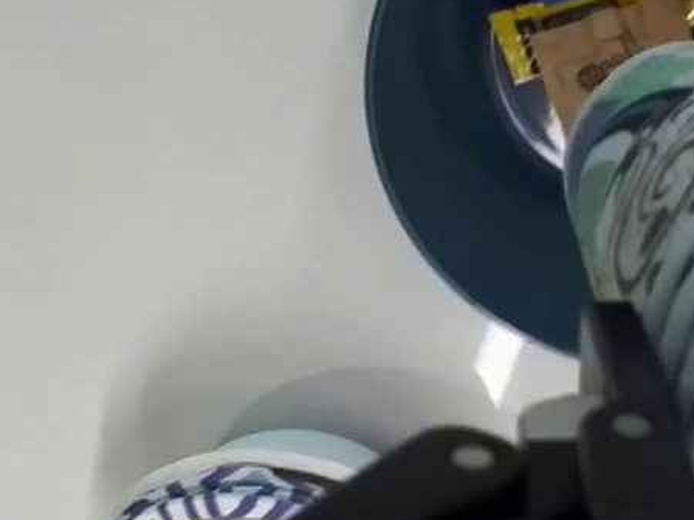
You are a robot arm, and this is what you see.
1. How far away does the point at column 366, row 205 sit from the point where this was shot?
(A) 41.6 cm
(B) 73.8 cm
A
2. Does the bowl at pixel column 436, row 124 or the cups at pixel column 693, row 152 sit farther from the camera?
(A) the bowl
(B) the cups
A
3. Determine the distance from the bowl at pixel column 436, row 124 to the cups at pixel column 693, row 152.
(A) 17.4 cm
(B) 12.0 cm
A
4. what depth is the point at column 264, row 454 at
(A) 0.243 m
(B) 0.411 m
B
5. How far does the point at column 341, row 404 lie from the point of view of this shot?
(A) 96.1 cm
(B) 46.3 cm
B
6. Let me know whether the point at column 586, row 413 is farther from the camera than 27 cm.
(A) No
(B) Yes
A
